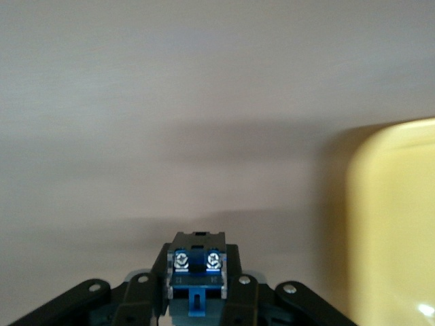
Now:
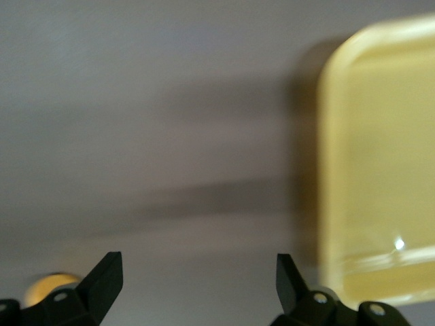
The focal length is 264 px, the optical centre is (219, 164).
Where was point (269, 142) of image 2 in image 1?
[288, 226]
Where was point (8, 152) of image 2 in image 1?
[25, 228]
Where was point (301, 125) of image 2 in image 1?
[321, 209]
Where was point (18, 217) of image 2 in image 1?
[24, 295]
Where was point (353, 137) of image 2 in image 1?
[374, 222]
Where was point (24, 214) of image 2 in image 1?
[31, 291]
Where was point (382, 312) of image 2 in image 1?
on the gripper
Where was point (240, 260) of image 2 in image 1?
out of view
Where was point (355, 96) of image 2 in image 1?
[376, 181]
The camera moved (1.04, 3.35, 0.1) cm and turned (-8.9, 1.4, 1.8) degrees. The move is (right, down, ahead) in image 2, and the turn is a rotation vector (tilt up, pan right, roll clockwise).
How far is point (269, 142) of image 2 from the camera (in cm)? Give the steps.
Match in image 1: (288, 226)
Lens distortion: small
With the camera's turn undone = (288, 226) rotated by (8.9, -1.4, -1.8) degrees = (281, 182)
Shift in y = 182 - 142 = 40 px
Pixels from centre = 182 - 164 = 18 px
Depth = (focal length × move down - pixels from centre × move ahead) / shift = (264 × 3.35 - 18 × 0.1) / 40 = (884.4 - 1.8) / 40 = 882.6 / 40 = 22.1 cm
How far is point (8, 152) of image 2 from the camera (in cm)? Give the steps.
Match in image 1: (25, 228)
Lens distortion: small
With the camera's turn undone = (25, 228) rotated by (8.9, -1.4, -1.8) degrees = (22, 193)
Shift in y = 193 - 152 = 41 px
Pixels from centre = 193 - 164 = 29 px
Depth = (focal length × move down - pixels from centre × move ahead) / shift = (264 × 3.35 - 29 × 0.1) / 41 = (884.4 - 2.9) / 41 = 881.5 / 41 = 21.5 cm
